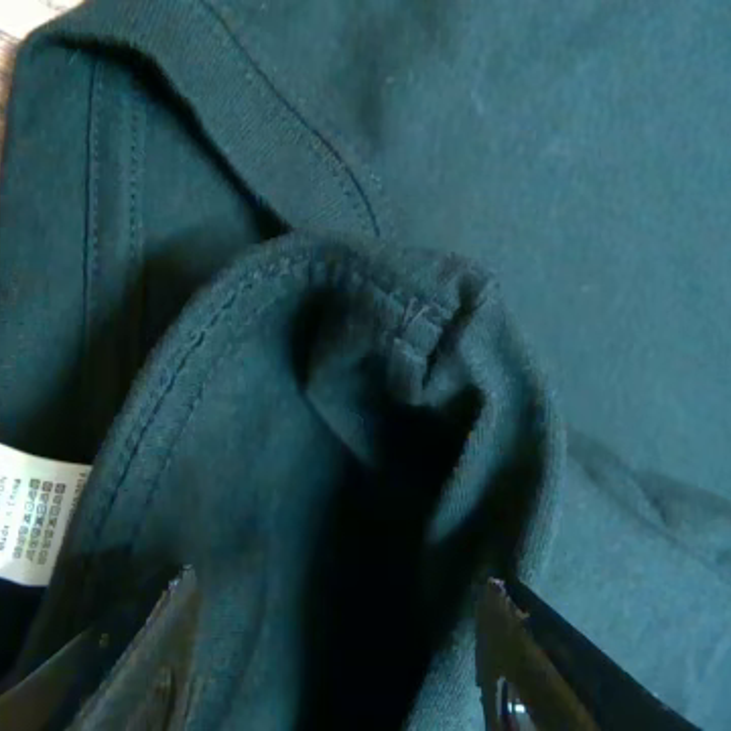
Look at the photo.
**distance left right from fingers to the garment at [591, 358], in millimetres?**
74 millimetres right

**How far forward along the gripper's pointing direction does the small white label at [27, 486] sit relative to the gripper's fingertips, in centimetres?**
3.5 centimetres

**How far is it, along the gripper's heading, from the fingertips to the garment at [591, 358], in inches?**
4.1 inches

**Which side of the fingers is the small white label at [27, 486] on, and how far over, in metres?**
0.061 metres left

